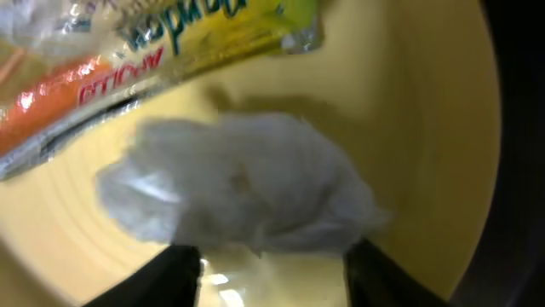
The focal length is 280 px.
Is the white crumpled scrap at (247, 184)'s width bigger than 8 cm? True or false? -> False
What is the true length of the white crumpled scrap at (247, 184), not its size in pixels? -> Estimated 9 cm.
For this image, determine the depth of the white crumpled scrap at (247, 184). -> Roughly 8 cm from the viewpoint.
